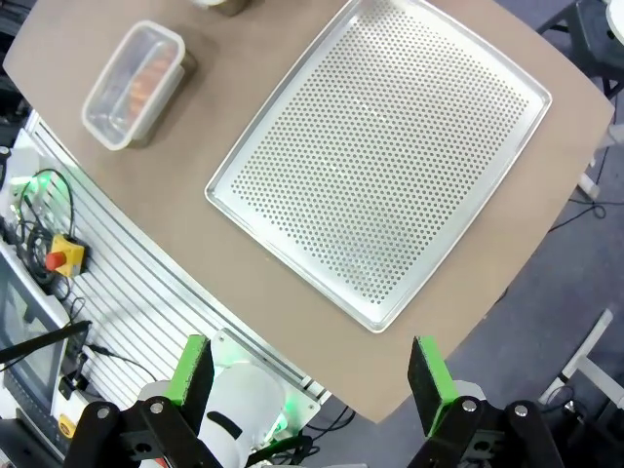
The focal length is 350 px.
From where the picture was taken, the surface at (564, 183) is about 15.4 inches away.
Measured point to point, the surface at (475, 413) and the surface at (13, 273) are 41.1 inches apart.
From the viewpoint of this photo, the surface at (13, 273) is 27.4 inches away.
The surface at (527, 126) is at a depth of 15.5 inches.
